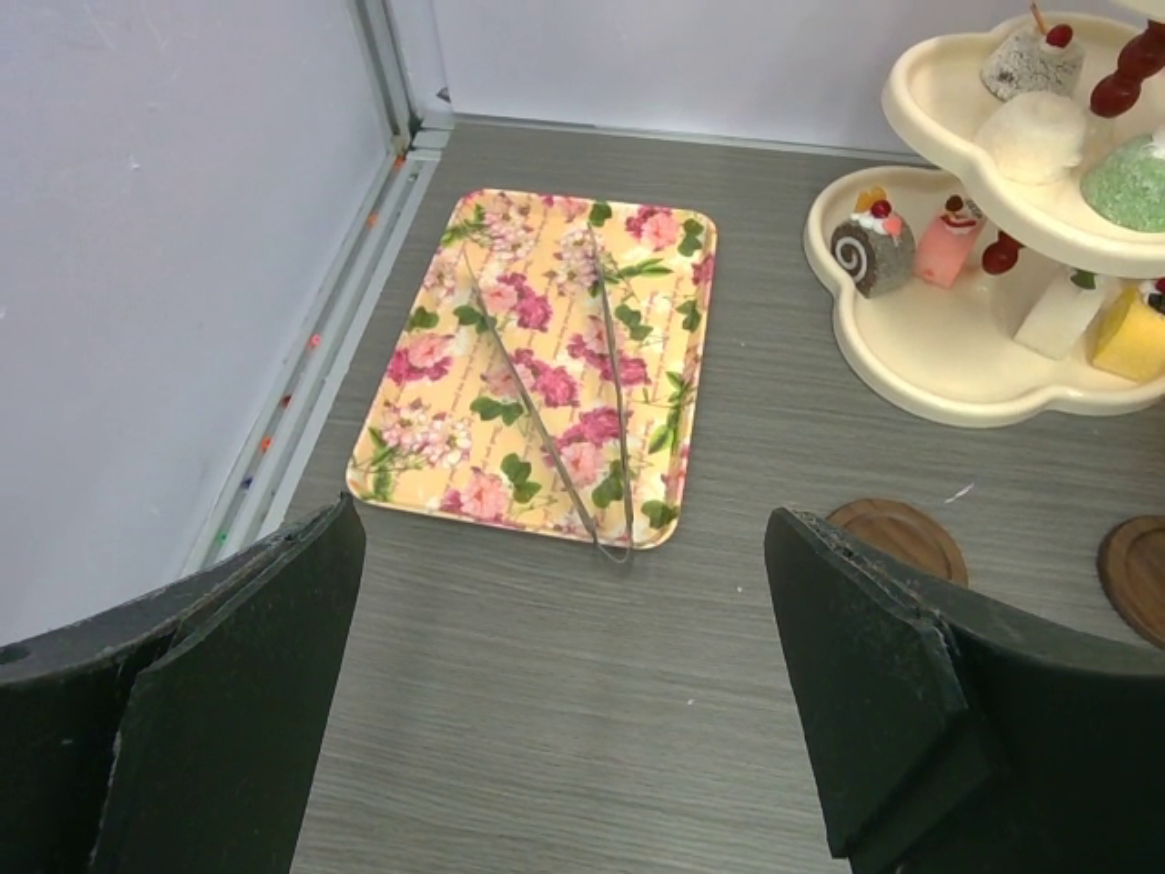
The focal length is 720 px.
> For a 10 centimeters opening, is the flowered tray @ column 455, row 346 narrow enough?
no
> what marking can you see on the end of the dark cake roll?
it has a white spiral on its end.
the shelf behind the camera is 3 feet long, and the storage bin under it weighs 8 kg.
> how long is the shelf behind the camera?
the shelf is 3 feet long.
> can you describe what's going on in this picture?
two dark gripper jaws reach in over a grey wood-grain surface, where metal tongs lie on a rectangular tray with a floral print. on the right there's a cream tiered stand holding small decorated desserts, with round brown wooden pieces nearby. pale walls close off the back and left side.
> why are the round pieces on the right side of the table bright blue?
they aren't blue, the round pieces on the table are brown wood.
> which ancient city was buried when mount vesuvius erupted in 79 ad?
pompeii was buried in that eruption, along with nearby towns like herculaneum.
